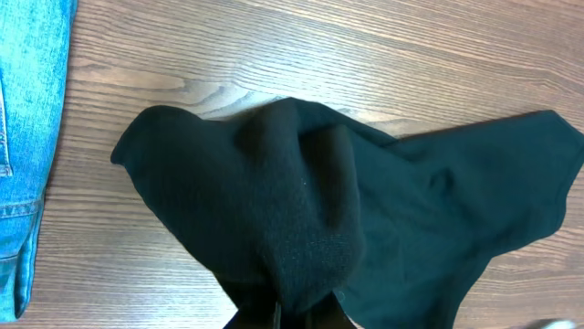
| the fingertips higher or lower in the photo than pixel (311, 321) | higher |
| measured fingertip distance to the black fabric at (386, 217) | 29.5 cm |
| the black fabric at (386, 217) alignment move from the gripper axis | right by 11.5 cm / down by 14.6 cm |
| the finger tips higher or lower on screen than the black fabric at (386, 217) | lower |
